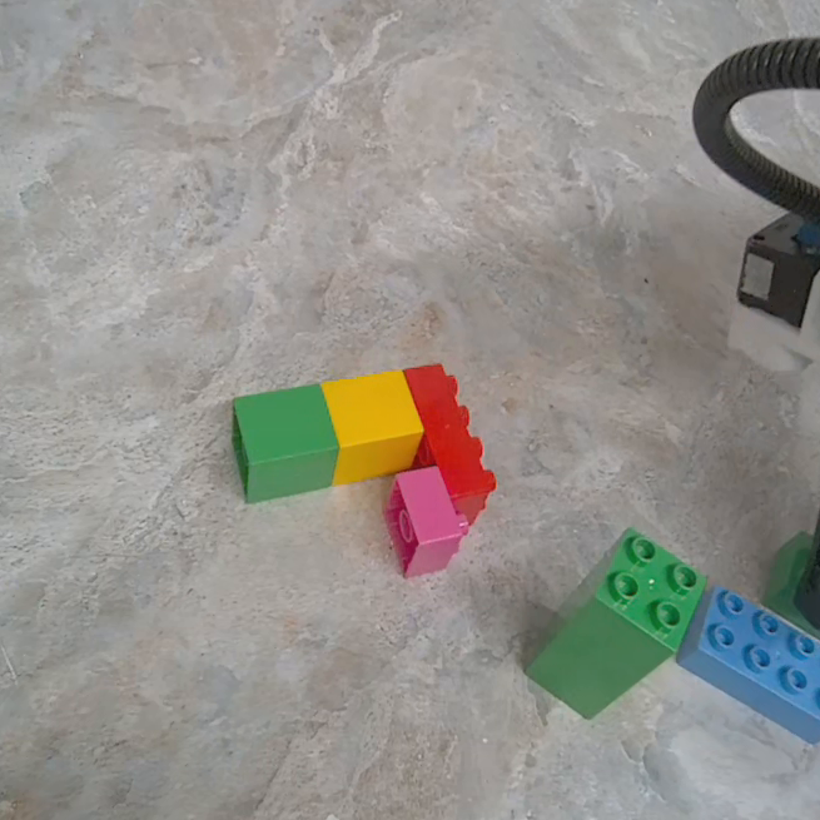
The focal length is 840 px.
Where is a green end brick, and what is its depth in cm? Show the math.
Pixel: (632, 605)
Endpoints: (576, 593), (661, 663)
Size in pixels = √((661 - 576)² + (663 - 593)²) = 110 px
Physical size ≈ 3.5 cm
Distance from the camera = focal length × physical size / size in pixels = 840 × 3.5 / 110 = 26.7 cm
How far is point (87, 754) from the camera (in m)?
0.295
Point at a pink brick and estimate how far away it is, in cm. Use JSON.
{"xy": [423, 521], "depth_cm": 33.2}
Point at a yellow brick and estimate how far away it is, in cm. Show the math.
Pixel: (373, 412)
Endpoints: (364, 378), (381, 475)
Size in pixels = √((381 - 364)² + (475 - 378)²) = 98 px
Physical size ≈ 4.0 cm
Distance from the camera = focal length × physical size / size in pixels = 840 × 4.0 / 98 = 34.3 cm
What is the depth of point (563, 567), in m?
0.361
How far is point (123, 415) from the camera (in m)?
0.366
